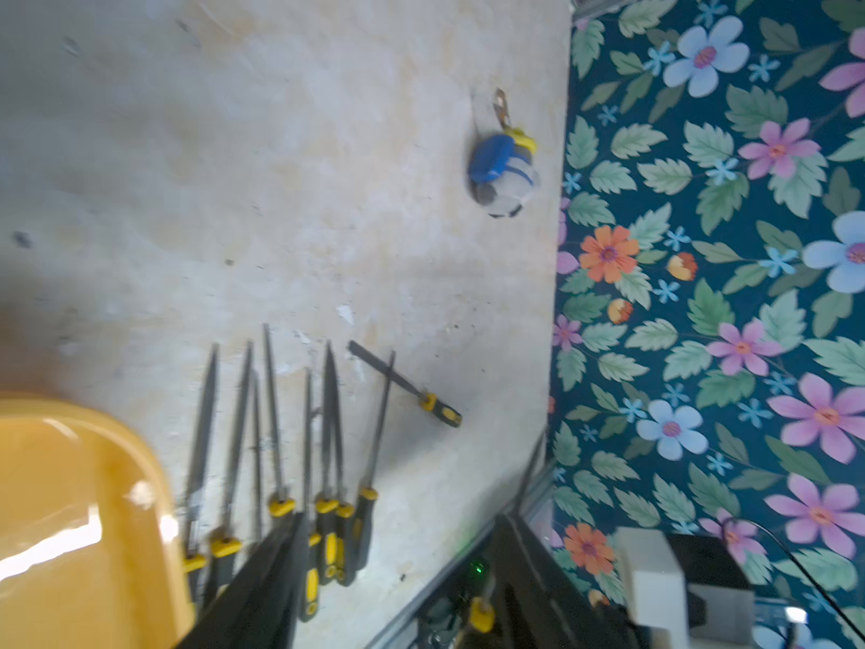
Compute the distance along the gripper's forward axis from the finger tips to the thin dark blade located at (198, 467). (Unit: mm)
The thin dark blade located at (198, 467): 95 millimetres.

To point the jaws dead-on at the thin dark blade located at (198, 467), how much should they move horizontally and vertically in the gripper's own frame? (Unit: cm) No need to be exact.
It's 13 centimetres left and 8 centimetres down in the gripper's frame.

